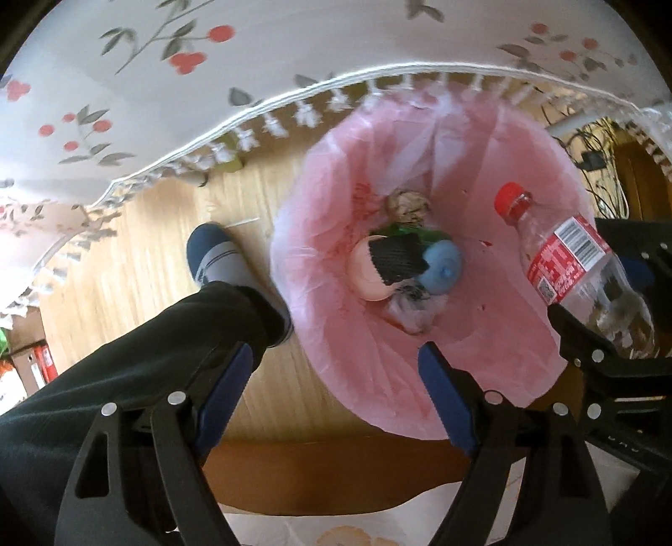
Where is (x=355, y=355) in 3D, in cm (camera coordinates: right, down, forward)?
(2.0, 6.6, 21.7)

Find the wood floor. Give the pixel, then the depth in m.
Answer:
(139,235), 0.477 m

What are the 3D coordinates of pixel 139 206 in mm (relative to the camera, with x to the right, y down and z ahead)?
(-453, -172, 467)

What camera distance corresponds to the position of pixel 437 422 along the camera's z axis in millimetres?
192

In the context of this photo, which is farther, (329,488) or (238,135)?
(329,488)

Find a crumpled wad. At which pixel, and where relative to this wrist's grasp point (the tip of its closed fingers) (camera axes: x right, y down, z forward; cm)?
[408, 206], offset (11.1, -14.1, 22.7)

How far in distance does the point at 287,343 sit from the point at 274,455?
0.747 feet

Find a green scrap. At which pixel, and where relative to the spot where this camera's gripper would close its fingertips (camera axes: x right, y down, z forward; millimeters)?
(399, 231), offset (101, -106, 244)

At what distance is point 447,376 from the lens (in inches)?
3.26

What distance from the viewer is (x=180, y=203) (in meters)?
0.460

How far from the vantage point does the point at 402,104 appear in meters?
0.151

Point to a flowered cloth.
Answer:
[126, 84]

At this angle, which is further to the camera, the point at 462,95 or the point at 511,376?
the point at 511,376

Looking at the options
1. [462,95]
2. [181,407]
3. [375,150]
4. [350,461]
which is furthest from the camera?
[350,461]

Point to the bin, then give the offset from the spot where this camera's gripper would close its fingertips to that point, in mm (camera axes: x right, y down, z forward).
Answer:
(336, 336), offset (4, 10, 69)

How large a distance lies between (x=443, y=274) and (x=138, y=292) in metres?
0.656

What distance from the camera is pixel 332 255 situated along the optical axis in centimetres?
22.3

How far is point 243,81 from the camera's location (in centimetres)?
9.4

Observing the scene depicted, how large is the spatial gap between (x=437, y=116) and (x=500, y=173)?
10.9 cm

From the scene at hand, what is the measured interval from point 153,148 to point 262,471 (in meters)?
0.479

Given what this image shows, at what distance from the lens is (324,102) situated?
5.38 inches

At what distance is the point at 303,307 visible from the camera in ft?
0.588

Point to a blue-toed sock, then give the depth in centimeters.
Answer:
(219, 261), 40.1 centimeters
